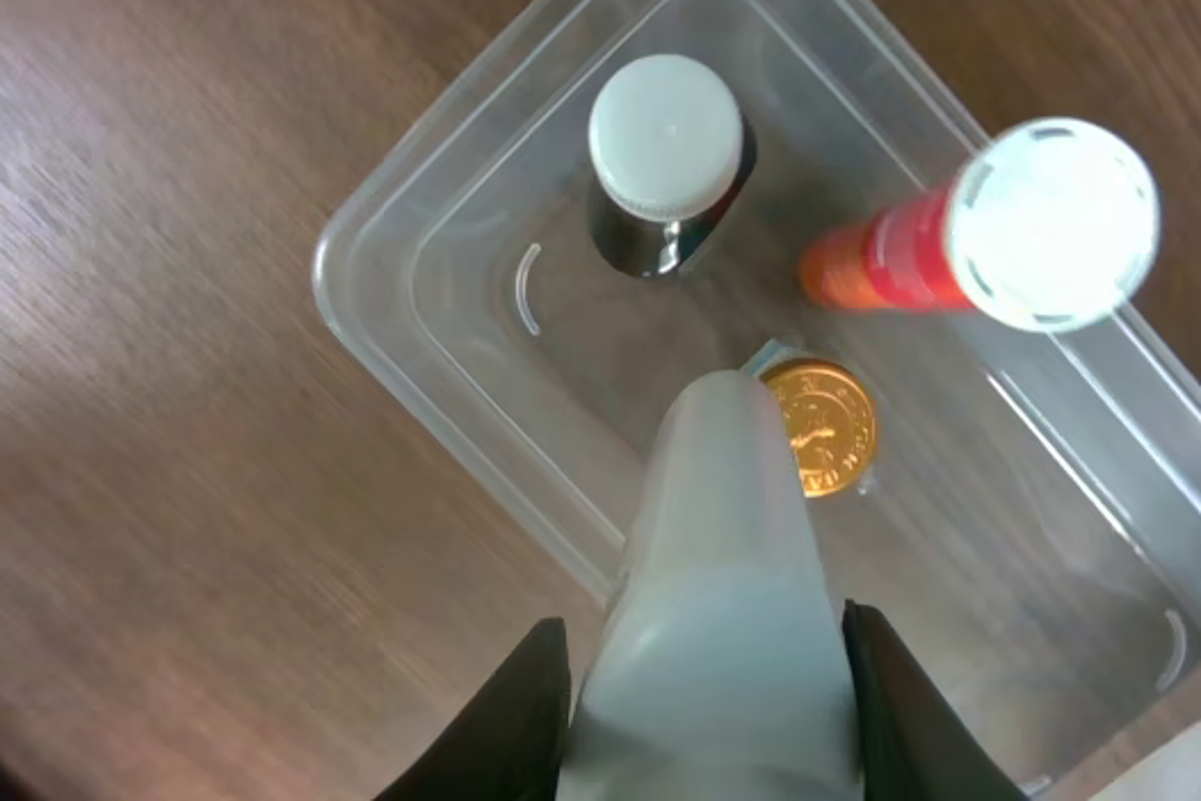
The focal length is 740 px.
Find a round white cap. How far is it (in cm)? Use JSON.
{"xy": [667, 117], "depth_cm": 14.1}
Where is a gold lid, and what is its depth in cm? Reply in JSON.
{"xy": [825, 402], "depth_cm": 20.9}
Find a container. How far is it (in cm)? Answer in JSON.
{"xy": [1094, 562], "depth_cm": 27.4}
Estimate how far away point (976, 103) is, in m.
0.253
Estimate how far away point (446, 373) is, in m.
0.265
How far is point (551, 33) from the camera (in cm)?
24.9
